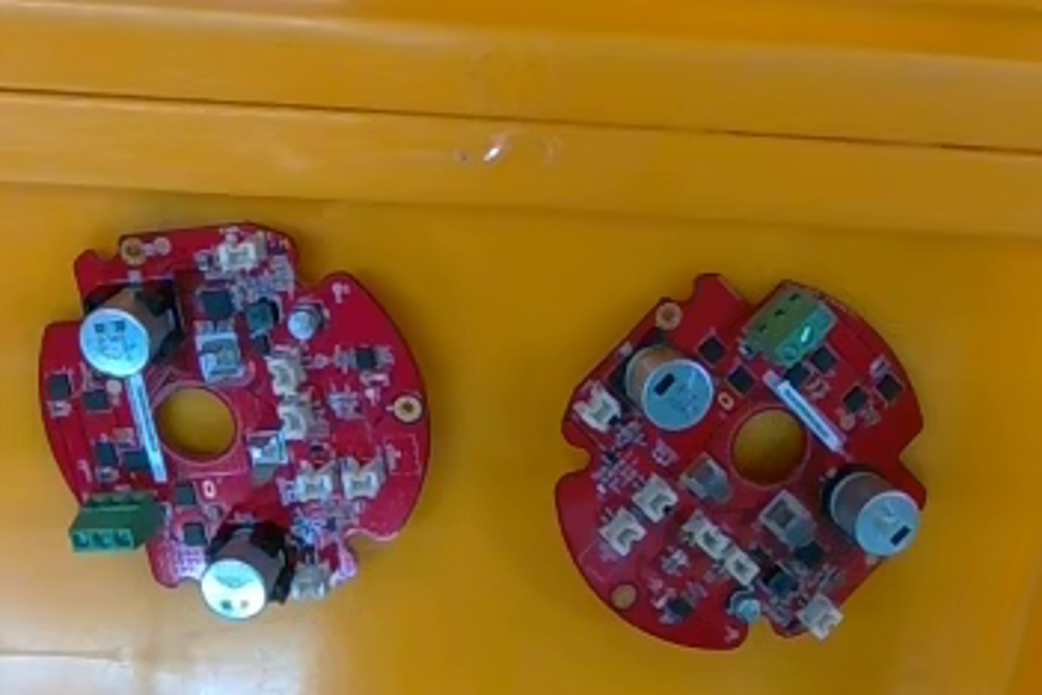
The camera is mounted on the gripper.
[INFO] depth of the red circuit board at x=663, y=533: 27.6 cm.
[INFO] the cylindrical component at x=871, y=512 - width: 2.1 cm.
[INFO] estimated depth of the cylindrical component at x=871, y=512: 26.9 cm.
